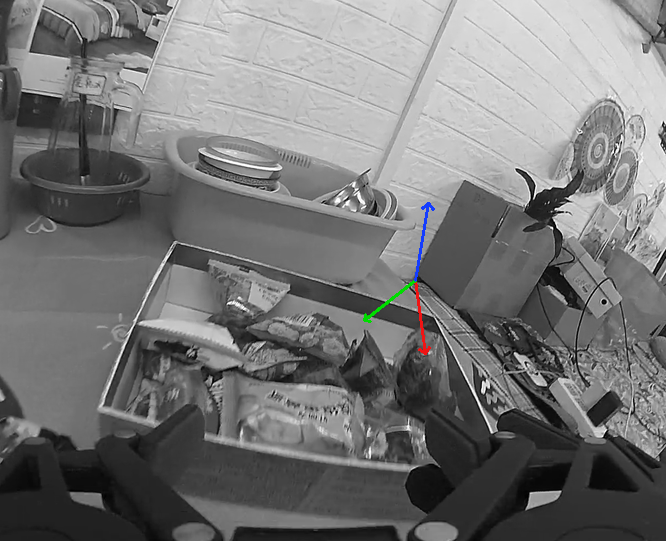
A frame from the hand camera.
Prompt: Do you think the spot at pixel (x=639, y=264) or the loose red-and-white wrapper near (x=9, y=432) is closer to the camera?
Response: loose red-and-white wrapper near (x=9, y=432)

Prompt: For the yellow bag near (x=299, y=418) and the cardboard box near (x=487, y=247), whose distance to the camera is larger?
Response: cardboard box

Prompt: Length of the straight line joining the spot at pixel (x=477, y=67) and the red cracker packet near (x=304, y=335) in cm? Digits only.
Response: 67.6

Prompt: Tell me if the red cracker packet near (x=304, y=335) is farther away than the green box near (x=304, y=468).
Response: Yes.

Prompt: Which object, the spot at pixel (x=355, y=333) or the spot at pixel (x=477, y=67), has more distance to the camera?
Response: spot at pixel (x=477, y=67)

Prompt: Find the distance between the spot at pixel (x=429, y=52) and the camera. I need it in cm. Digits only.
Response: 66.2

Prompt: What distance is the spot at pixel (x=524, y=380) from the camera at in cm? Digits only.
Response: 70.0

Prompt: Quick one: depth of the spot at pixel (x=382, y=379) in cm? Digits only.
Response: 30.7

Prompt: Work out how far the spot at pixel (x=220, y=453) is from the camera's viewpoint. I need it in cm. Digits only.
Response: 19.7

